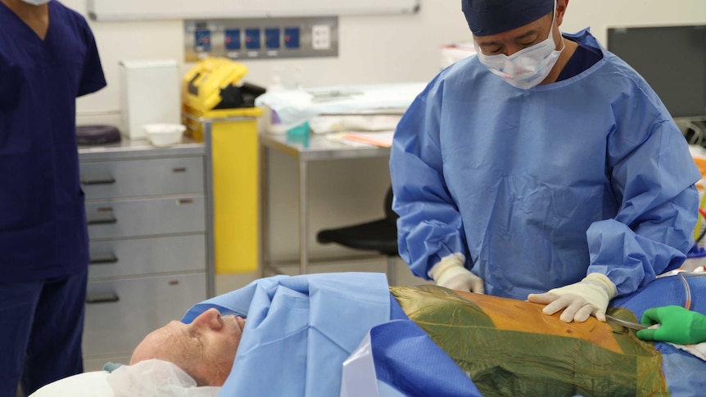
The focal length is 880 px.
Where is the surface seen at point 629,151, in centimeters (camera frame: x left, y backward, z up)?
(-53, -167, 9)

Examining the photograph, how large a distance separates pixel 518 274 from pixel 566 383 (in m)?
0.40

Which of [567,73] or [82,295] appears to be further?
[82,295]

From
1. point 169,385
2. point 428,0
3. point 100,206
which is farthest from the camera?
point 428,0

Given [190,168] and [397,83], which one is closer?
[190,168]

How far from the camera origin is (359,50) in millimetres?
3715

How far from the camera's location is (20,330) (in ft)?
7.78

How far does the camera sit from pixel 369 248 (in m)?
3.30

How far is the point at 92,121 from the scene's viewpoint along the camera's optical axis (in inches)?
135

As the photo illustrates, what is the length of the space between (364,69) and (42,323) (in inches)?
70.6

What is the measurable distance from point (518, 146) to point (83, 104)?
2.15 m

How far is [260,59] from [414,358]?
2.40 m

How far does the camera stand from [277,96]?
3271 mm

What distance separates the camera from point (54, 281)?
2479 mm

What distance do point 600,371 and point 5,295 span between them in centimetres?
163

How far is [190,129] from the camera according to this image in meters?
3.37

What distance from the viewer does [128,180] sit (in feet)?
10.0

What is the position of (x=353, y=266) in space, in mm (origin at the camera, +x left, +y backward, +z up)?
(-2, -3928, -304)

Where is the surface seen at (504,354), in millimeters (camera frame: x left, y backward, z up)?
(-248, -1431, -255)

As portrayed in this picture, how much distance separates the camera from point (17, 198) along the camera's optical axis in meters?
2.37

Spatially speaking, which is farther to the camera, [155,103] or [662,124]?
[155,103]

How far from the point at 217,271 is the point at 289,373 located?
1.95 meters

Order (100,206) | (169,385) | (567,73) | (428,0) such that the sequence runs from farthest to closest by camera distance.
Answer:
(428,0) → (100,206) → (567,73) → (169,385)
